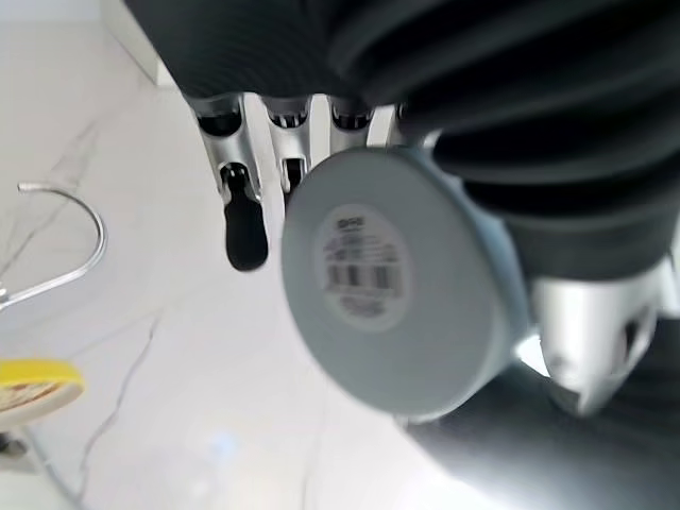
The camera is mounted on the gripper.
[request] Tell me the distance from the camera to the point at (369, 200). Use centimeters. Just the number.
[reply] 8.7
[request] Which of the point at (509, 160) and the point at (309, 392) is at the greater distance from the camera?
[reply] point at (309, 392)
[request] How do the point at (306, 219) and the point at (384, 72) compare, which is closer to the camera?
[reply] point at (384, 72)
[request] Camera distance of the point at (369, 163)? Use centimeters. Just the number.
[reply] 8.5
[request] Tell me how far into the scene the point at (595, 432) sits, measured from the camera. Use centimeters. Just the number.
[reply] 8.4
[request] I'd like to know the distance between the point at (309, 392) and the point at (306, 219). Use centimeters. Just the number.
[reply] 78.0
